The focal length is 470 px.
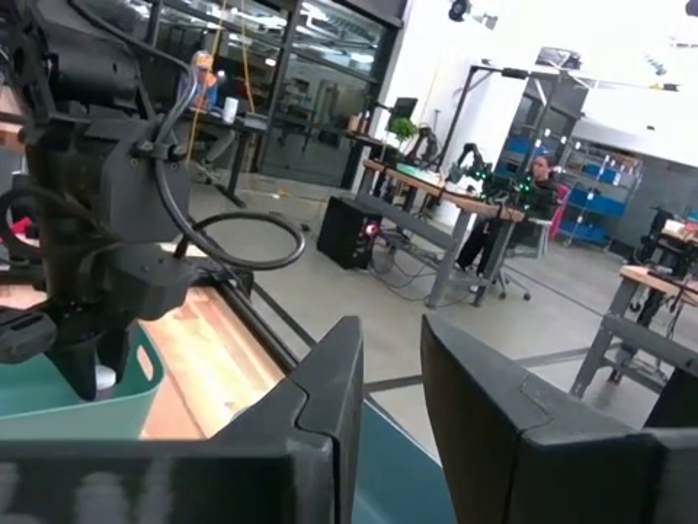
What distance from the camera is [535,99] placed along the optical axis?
4937mm

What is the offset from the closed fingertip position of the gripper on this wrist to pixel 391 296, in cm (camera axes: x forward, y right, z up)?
(317.4, 28.7, -21.7)

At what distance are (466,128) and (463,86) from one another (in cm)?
62.3

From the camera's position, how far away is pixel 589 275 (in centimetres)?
497.4

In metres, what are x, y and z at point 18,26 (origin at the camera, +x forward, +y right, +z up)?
(0.304, -0.214, 0.152)

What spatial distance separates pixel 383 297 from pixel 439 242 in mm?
564

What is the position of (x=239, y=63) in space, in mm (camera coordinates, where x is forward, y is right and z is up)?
(4392, -1020, 1851)

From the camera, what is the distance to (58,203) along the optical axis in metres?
0.32

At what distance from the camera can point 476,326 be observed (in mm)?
3178

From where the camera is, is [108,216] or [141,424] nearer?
[108,216]

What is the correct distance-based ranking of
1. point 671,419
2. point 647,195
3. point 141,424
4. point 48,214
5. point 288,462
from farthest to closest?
1. point 647,195
2. point 671,419
3. point 141,424
4. point 48,214
5. point 288,462

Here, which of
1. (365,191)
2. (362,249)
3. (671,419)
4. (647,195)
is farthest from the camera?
(647,195)

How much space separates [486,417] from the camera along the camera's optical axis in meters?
0.07

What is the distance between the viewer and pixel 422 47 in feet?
16.30

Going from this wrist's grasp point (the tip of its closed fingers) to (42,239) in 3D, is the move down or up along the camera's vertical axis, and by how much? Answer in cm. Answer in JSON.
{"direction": "up", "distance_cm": 3.4}

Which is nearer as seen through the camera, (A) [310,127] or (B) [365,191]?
(B) [365,191]

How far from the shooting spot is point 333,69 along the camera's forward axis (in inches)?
195.09

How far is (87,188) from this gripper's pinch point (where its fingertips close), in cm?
25.5

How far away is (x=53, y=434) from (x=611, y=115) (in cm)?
573.9

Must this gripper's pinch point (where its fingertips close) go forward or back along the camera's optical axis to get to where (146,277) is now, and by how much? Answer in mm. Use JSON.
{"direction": "forward", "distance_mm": 222}

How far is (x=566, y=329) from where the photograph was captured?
3629 millimetres

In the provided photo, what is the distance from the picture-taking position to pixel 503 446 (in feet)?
0.22

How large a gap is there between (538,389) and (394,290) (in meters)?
3.38

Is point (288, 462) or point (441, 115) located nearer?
point (288, 462)

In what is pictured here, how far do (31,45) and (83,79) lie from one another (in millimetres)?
34

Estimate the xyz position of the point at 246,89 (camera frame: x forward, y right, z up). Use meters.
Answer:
(4.356, -0.943, 1.592)

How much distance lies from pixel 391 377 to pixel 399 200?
196.5 cm
